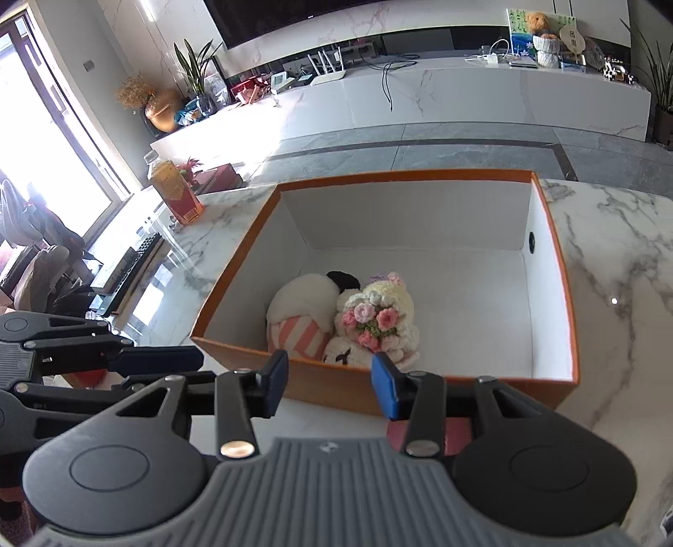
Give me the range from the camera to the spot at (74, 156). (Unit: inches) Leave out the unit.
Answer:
76.1
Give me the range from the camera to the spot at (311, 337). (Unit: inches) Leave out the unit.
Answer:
11.9
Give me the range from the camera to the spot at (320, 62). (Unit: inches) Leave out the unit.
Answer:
62.3
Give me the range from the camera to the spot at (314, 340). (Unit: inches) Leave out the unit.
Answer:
11.9
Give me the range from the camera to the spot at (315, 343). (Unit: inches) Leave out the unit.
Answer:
11.8
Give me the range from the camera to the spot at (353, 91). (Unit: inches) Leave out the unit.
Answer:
58.7
